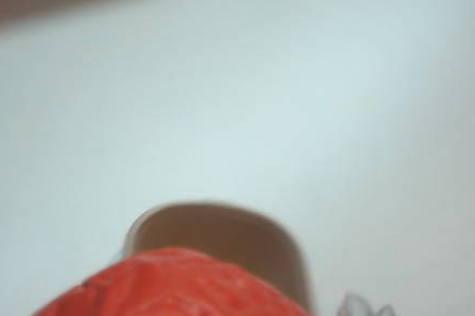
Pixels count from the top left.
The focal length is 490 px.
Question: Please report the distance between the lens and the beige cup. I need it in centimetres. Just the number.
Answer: 33.4

